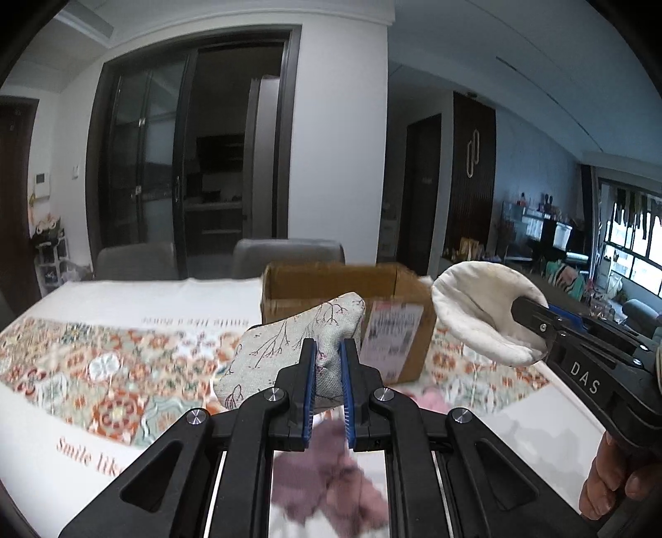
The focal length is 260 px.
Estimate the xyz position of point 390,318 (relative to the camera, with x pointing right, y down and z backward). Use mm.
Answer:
(78, 46, -308)

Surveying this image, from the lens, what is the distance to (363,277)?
0.439 metres

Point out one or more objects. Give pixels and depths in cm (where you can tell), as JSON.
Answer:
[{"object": "open cardboard box", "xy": [347, 286]}, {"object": "grey floral fabric pouch", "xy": [290, 352], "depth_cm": 12.6}, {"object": "table", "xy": [62, 414]}, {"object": "patterned runner", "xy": [104, 373]}]

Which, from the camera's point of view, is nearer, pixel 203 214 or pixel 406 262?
pixel 203 214

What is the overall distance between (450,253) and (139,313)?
8.806 feet

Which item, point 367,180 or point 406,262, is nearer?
point 367,180

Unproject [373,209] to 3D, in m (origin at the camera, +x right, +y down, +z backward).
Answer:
(0.292, -0.461, -1.560)

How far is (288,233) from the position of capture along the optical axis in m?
1.527

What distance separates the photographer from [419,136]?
112.26 inches

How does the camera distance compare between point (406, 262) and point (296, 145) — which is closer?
point (296, 145)

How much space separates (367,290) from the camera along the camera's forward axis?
44.9cm

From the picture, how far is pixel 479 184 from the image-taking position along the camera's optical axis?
2348 mm

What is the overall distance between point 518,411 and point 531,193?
357.6 cm

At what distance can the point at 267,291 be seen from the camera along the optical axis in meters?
0.353

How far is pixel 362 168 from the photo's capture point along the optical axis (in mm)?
1453

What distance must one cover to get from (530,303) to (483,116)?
10.390 feet

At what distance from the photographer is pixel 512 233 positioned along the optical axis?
2.313m

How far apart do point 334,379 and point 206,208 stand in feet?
11.594
